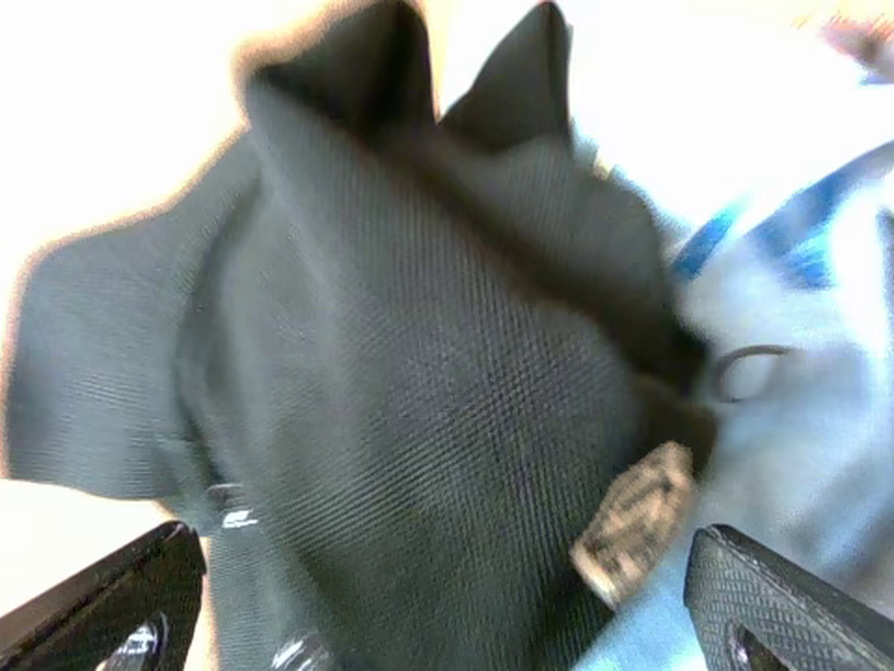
Question: Are my fingertips within 0.05m of the fabric at (371, 342)? Yes or no?
Answer: Yes.

